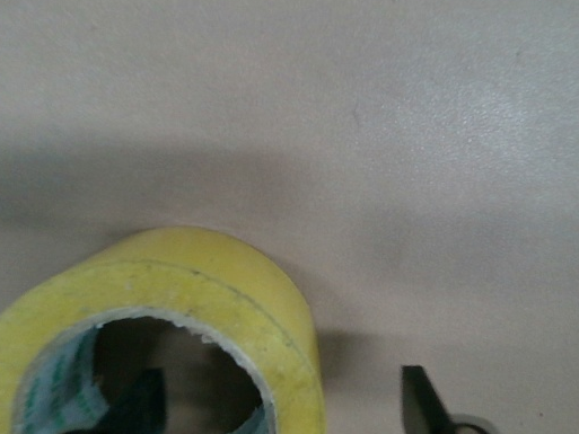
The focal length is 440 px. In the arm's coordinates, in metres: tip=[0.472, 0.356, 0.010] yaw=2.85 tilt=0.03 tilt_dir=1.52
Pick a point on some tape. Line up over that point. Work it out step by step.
Tape: at (235, 285)
Spot straight below the gripper: (283, 378)
Offset right in the image ≈ -0.011 m
Offset up in the image ≈ 0.047 m
Image right, in the arm's axes = (cos(yaw), sin(yaw)) = (cos(2.85), sin(2.85)) = (-0.958, 0.287)
Image up, in the arm's axes = (-sin(yaw), cos(yaw)) = (-0.287, -0.958)
Move = offset right × image right + offset up × image up = -0.011 × (-0.958, 0.287) + 0.047 × (-0.287, -0.958) = (-0.003, -0.048) m
New position = tip + move = (0.472, 0.356) + (-0.003, -0.048) = (0.469, 0.308) m
Length of the move = √((-0.003)² + (-0.048)²) = 0.048 m
Lined up before moving (within 0.02 m)? 0.048 ≥ 0.02, so no
